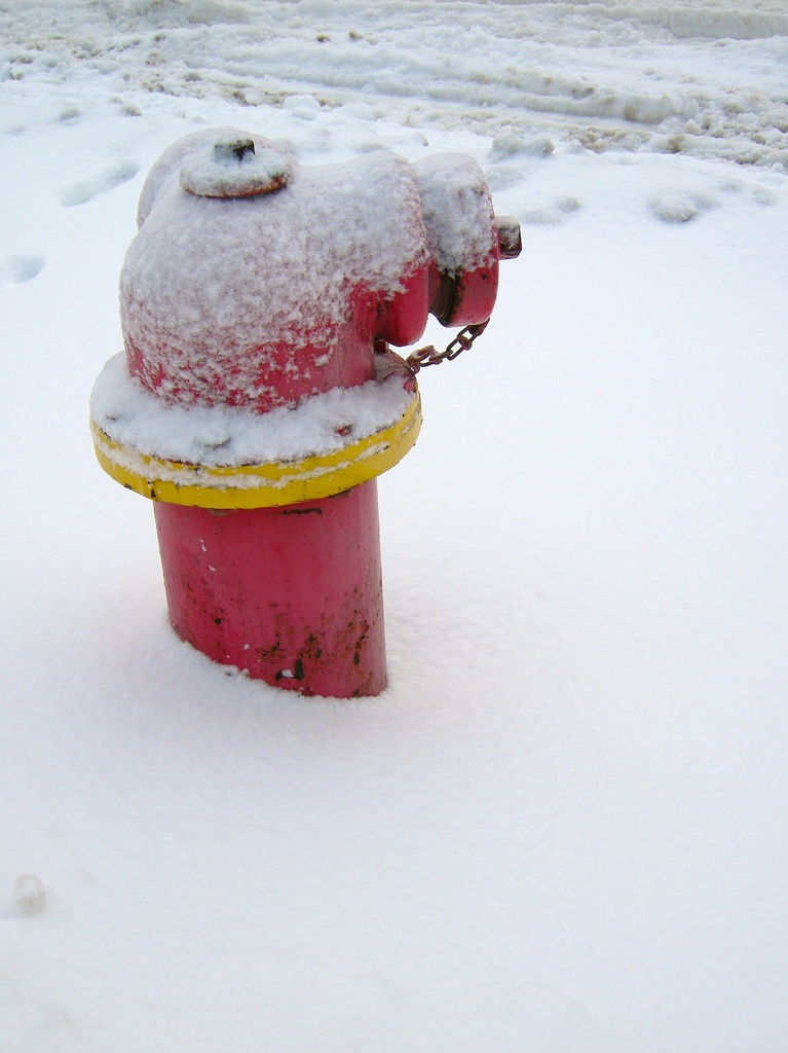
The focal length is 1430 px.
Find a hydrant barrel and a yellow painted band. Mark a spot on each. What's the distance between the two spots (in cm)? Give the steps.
Hydrant barrel: pixel (285, 386), depth ≈ 140.9 cm
Yellow painted band: pixel (264, 474), depth ≈ 139.5 cm
Difference in the image plane ≈ 8.9 cm
Depth difference = 140.9 − 139.5 = 1.4 cm
Straight-line distance = √(difference in the image plane² + depth difference²) = √(8.9² + 1.4²) = 9.0 cm
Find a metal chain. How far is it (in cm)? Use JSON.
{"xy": [449, 351], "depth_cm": 158.5}
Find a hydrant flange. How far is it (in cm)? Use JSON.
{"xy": [252, 475], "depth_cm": 139.4}
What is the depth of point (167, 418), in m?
1.43
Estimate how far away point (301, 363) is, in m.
1.40
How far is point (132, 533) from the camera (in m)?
2.05
